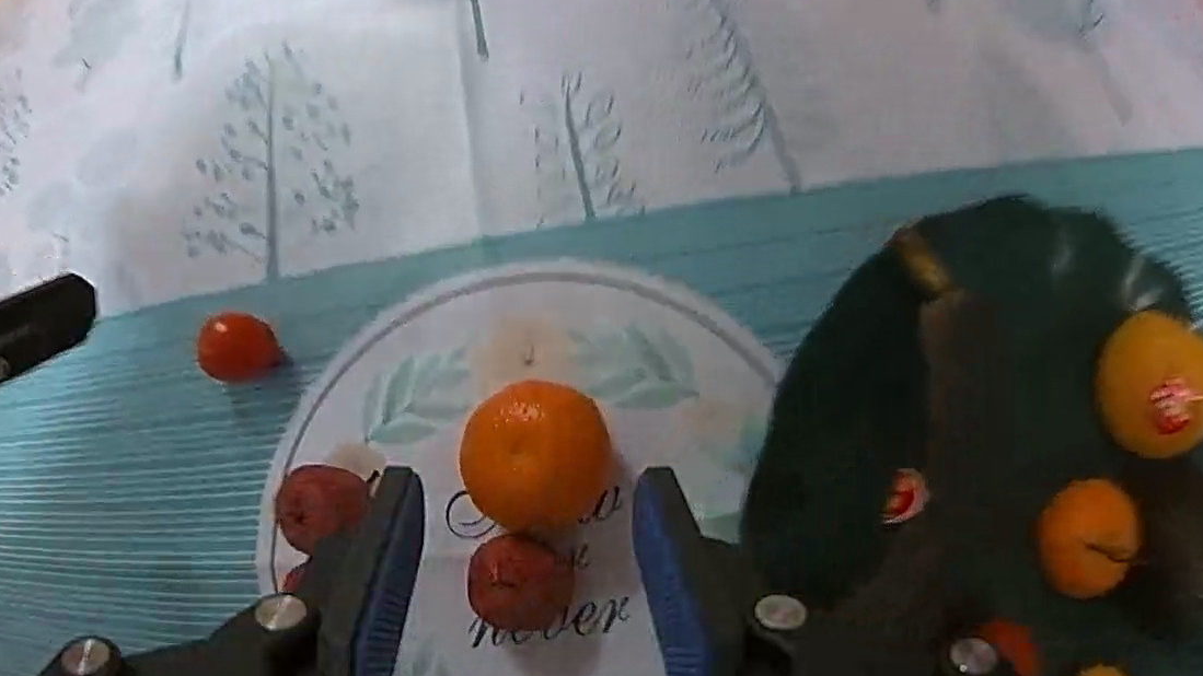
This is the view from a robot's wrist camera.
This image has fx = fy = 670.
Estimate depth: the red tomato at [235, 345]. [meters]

around 0.220 meters

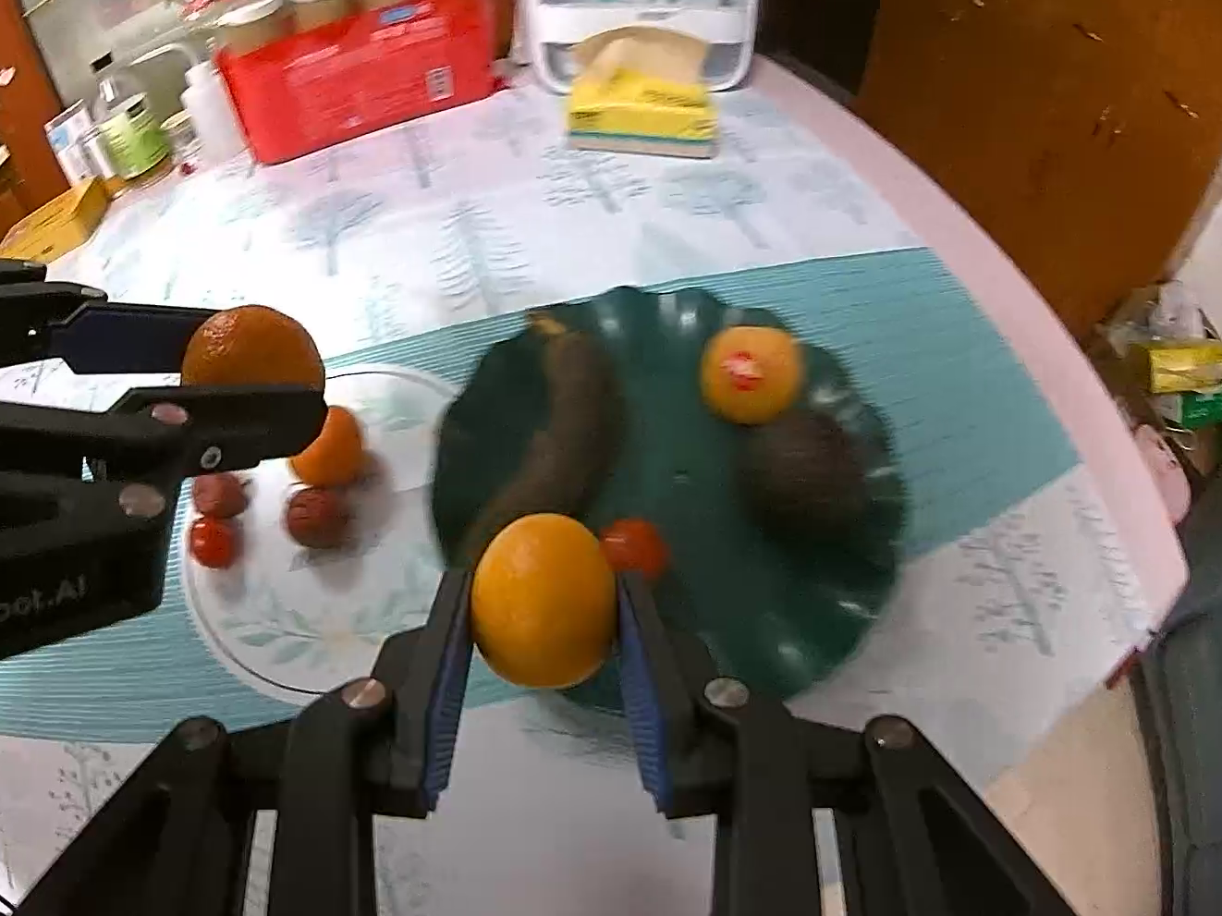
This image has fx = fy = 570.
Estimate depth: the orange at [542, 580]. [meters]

around 0.106 meters

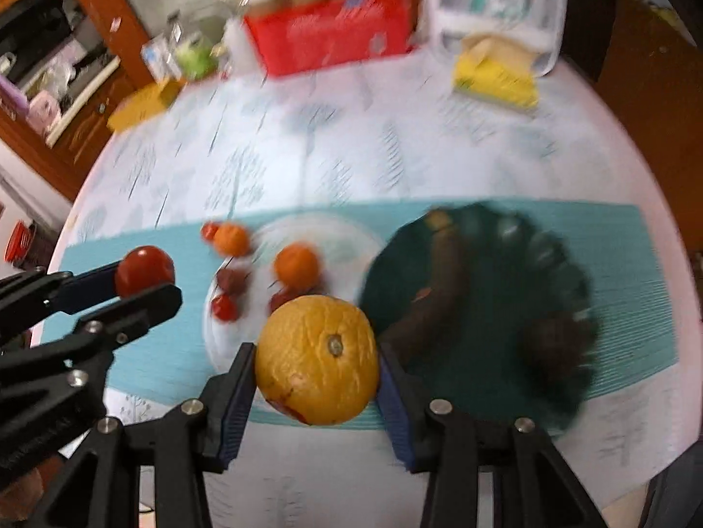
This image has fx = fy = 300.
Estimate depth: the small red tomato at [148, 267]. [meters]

around 0.112 meters

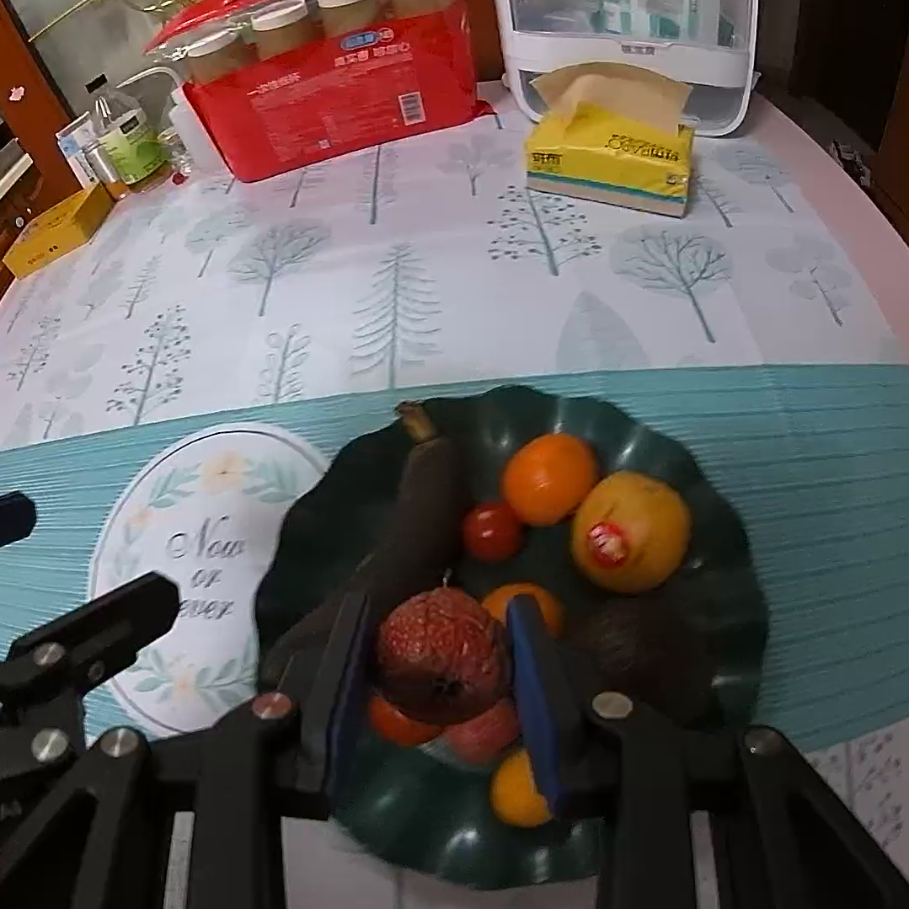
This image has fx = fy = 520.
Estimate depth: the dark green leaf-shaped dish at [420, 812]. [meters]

around 0.188 meters

